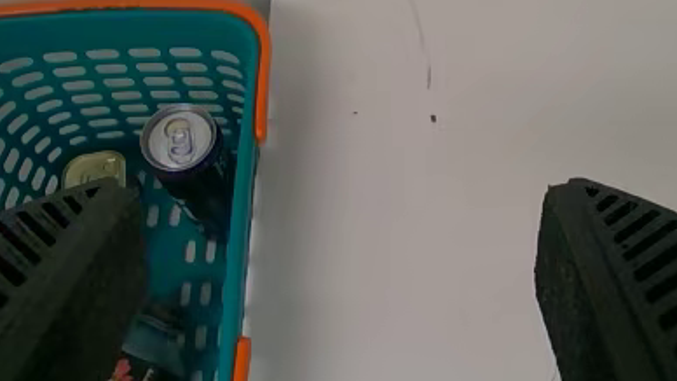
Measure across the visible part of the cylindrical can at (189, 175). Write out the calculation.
Real size ≈ 5.1 cm
Edges: (169, 191), (224, 149)
Size in the image = sqrt((224 - 169)^2 + (191 - 149)^2) = 69 px
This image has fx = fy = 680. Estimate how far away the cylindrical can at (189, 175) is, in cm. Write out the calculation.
Depth = focal length * real size / size in the image = 680 * 5.1 / 69 = 50.3 cm
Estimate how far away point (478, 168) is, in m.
0.48
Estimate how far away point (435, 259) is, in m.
0.46
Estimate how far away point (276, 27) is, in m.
0.55
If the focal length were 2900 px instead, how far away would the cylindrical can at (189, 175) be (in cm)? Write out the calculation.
Depth = focal length * real size / size in the image = 2900 * 5.1 / 69 = 214.3 cm
